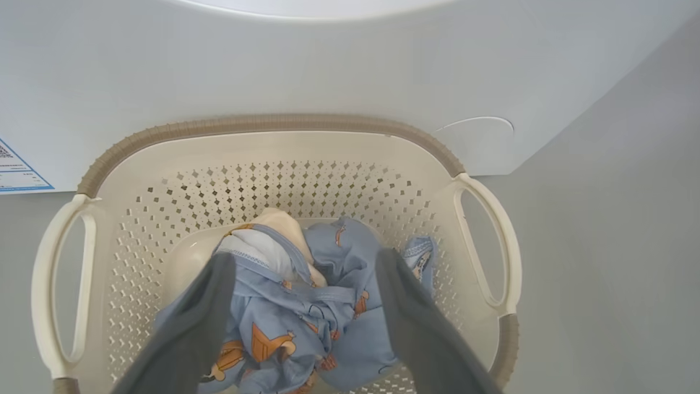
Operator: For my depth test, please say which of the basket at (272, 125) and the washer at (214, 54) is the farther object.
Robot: The basket, it's more distant.
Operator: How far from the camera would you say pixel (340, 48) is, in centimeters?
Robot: It's roughly 23 cm from the lens.
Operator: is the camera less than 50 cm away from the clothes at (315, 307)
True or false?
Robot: True.
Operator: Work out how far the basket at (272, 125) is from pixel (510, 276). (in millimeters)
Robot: approx 202 mm
